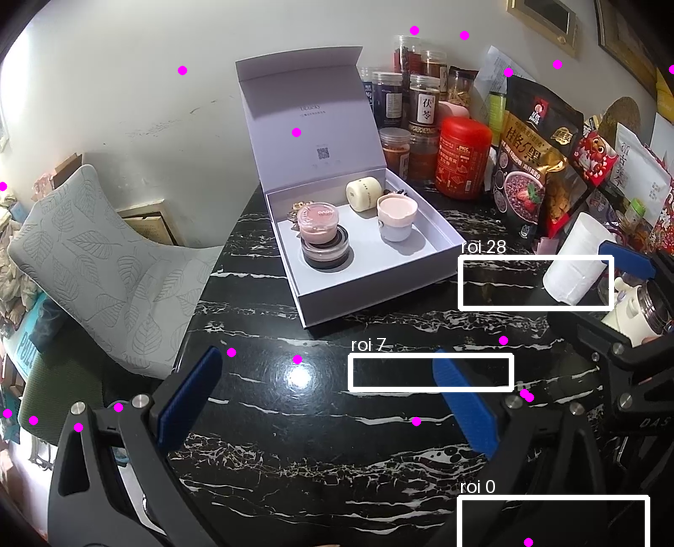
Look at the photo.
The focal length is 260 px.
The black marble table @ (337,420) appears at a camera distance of 22.4 centimetres.
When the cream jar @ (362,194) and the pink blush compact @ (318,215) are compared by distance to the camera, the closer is the pink blush compact.
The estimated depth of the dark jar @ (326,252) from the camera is 33.8 centimetres.
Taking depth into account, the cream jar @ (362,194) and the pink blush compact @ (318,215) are 10.6 centimetres apart.
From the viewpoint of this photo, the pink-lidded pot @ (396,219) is 33.6 centimetres away.
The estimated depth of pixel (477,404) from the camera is 6.8 centimetres.
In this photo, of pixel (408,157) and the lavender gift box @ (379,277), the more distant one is pixel (408,157).
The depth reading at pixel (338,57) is 35.0 centimetres.
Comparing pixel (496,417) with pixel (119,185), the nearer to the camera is pixel (496,417).
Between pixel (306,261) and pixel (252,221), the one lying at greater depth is pixel (252,221).
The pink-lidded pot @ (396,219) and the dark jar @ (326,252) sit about 10.4 centimetres from each other.
